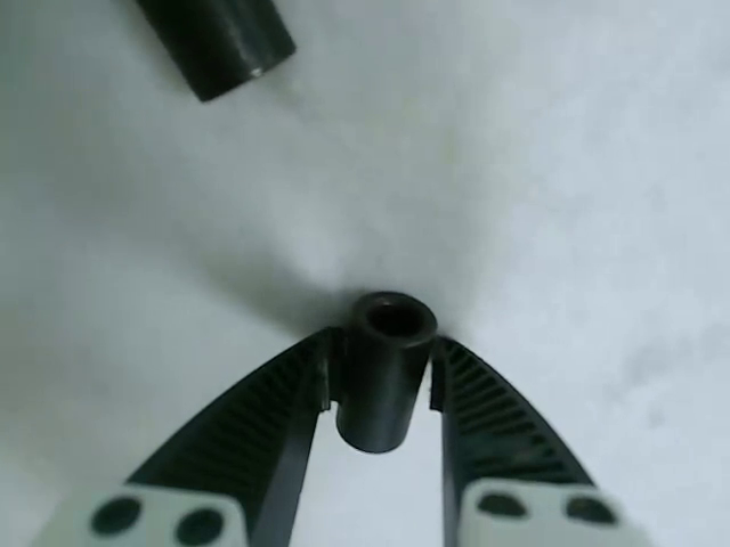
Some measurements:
[INFO] measured distance the spot at pixel <569, 529> to the spot at pixel <201, 468> (centimetres): 5.9
[INFO] viewer distance to the spot at pixel <569, 529> (centimetres): 7.1
[INFO] the spot at pixel <656, 190> vs the spot at pixel <86, 400> nearer camera: spot at pixel <656, 190>
[INFO] direct distance the spot at pixel <337, 16>–the spot at pixel <556, 193> (centimetres): 5.8
